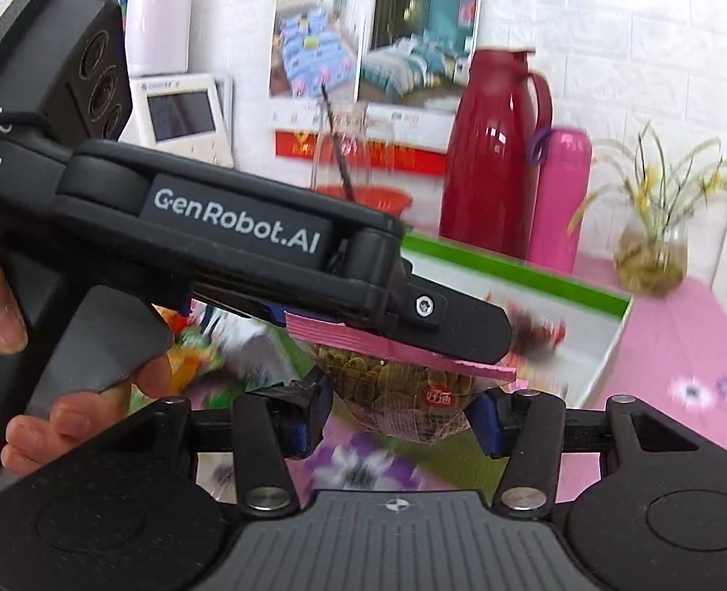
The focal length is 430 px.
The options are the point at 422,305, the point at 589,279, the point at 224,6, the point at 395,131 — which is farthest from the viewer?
the point at 224,6

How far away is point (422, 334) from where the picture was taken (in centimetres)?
10.9

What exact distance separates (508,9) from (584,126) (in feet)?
0.70

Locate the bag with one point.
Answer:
(402, 387)

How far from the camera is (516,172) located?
529 millimetres

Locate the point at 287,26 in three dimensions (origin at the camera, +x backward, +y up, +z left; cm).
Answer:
(-69.5, 49.6, 15.1)

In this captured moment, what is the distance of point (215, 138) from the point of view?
82.4 cm

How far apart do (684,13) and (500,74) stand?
31.9cm

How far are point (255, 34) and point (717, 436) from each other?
951 millimetres

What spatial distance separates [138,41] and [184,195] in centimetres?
82.5

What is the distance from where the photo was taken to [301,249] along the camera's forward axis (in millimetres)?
91

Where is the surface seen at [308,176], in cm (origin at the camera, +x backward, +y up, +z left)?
(-81.4, 22.7, 10.7)

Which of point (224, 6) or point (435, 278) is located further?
point (224, 6)

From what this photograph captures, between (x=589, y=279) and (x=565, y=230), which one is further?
(x=589, y=279)

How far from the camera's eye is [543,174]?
18.62 inches

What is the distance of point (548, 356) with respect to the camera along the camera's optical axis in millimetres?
361

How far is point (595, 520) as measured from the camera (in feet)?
0.15

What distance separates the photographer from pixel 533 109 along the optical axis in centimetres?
51.7
